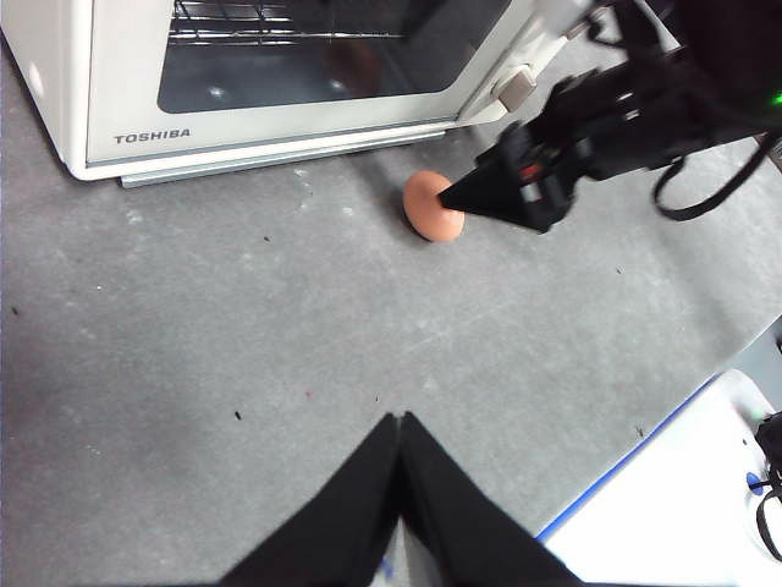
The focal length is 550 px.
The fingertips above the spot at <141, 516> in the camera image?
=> Yes.
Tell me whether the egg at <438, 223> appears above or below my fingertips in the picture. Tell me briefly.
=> The egg at <438, 223> appears above the fingertips in the picture.
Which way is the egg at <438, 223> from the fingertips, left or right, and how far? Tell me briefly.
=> It comes to 1.1 inches to the right.
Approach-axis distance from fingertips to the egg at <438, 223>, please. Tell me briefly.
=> 12.4 inches along the approach axis.
